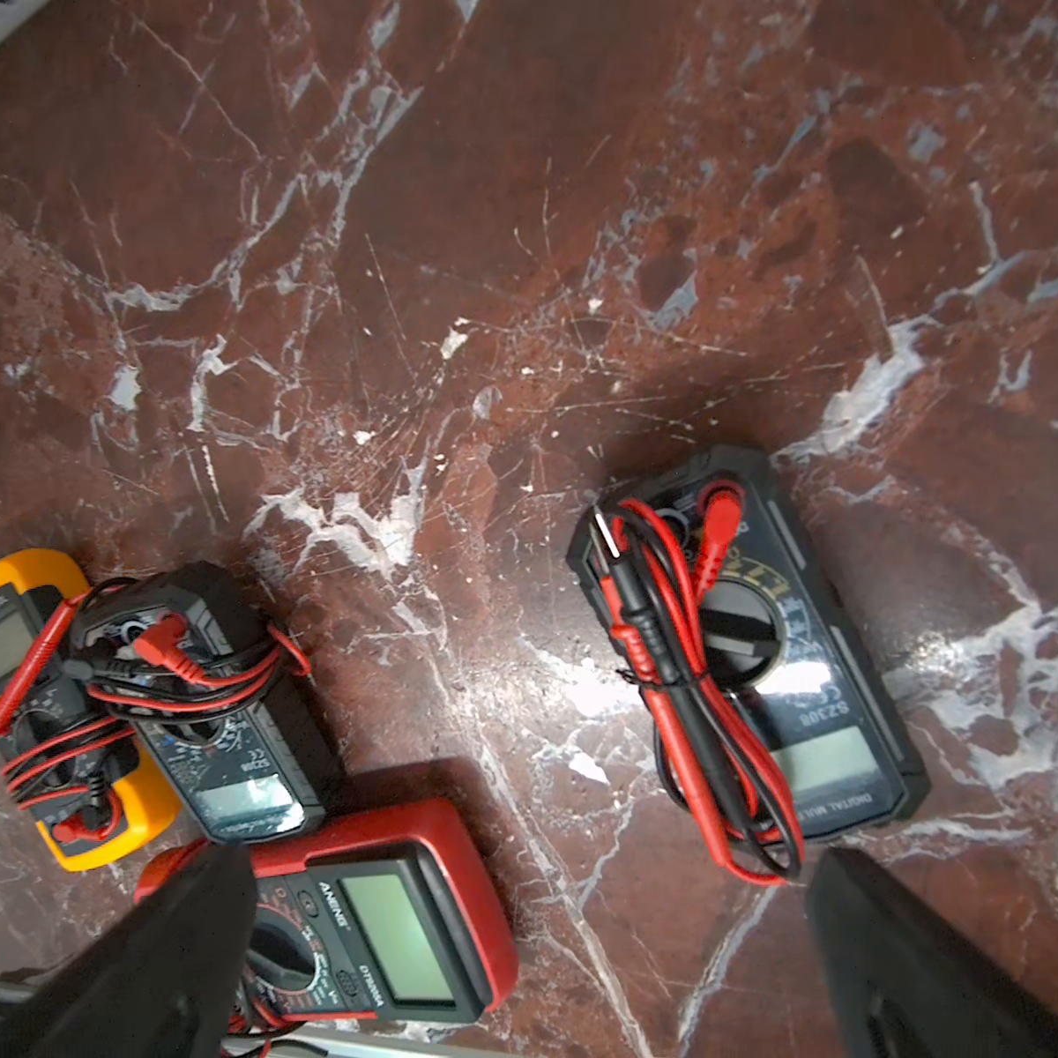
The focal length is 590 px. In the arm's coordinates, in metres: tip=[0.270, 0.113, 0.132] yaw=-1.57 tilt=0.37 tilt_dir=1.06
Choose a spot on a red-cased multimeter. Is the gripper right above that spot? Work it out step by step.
Red-cased multimeter: at (378, 927)
Spot straight below the gripper: (621, 641)
Error right in the image ≈ -0.098 m
Error up in the image ≈ -0.147 m
Image right, in the arm's axes = (cos(yaw), sin(yaw)) = (cos(-1.57), sin(-1.57)) = (0.001, -1.000)
Image up, in the arm's axes = (-sin(yaw), cos(yaw)) = (1.000, 0.001)
Move = error right × image right + error up × image up = -0.098 × (0.001, -1.000) + (-0.147) × (1.000, 0.001) = (-0.147, 0.098) m
New position = tip + move = (0.270, 0.113) + (-0.147, 0.098) = (0.123, 0.211) m
Length of the move = √((-0.147)² + 0.098²) = 0.177 m
Lined up (within 0.02 m)? 0.177 ≥ 0.02, so no
